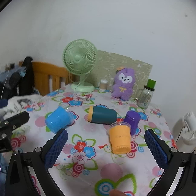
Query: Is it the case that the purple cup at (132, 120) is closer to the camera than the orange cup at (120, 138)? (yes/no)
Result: no
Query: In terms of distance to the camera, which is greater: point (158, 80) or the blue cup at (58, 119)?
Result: point (158, 80)
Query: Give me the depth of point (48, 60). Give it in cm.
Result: 77.0
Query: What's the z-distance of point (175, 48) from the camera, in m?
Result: 0.426
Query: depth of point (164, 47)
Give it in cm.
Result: 46.1
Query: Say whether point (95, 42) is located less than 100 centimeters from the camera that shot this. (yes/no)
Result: yes
